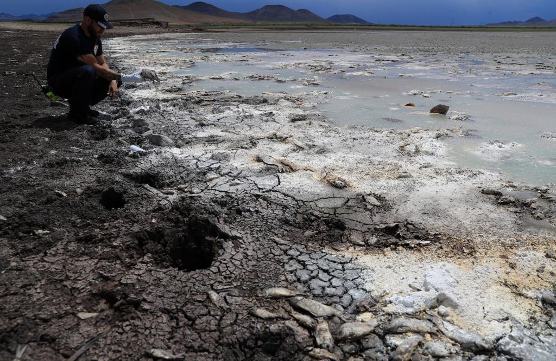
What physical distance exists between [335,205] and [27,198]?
2.33 m

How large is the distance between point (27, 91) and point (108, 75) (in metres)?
2.63

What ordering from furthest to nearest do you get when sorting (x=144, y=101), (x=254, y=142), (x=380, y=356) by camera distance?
(x=144, y=101), (x=254, y=142), (x=380, y=356)

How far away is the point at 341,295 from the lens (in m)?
1.91

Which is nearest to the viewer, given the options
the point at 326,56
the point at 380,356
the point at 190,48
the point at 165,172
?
the point at 380,356

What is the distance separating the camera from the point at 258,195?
9.37 ft

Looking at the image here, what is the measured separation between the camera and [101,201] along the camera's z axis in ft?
9.04

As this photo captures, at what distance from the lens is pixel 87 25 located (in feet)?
14.1

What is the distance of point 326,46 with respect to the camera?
1925 cm

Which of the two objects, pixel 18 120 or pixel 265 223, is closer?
pixel 265 223

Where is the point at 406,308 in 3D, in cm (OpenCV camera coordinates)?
(65, 65, 182)

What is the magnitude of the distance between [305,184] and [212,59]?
10.3 metres

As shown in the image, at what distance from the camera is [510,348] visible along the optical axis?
1600 mm

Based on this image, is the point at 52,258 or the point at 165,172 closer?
the point at 52,258

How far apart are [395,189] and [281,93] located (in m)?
4.05

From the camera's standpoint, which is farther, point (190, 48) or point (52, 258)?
point (190, 48)

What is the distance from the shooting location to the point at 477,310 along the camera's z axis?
180 centimetres

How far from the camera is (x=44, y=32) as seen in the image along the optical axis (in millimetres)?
27062

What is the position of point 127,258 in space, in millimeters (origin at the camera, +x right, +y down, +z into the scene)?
(-896, 468, 2131)

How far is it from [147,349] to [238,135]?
3.00 meters

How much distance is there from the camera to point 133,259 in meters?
2.14

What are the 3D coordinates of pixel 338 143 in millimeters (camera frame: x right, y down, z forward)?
(681, -412, 4016)

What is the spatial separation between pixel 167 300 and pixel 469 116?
194 inches
